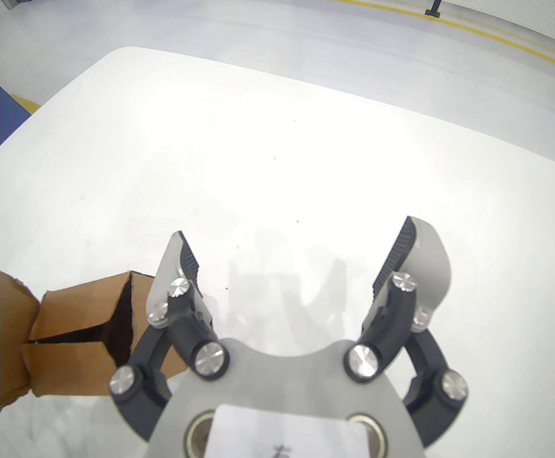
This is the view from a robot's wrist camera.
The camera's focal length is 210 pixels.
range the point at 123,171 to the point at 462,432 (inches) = 19.2
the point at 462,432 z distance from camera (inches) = 6.3
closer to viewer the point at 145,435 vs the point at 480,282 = point at 145,435
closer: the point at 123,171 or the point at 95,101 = point at 123,171
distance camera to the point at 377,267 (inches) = 9.0
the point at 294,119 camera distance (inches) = 13.1
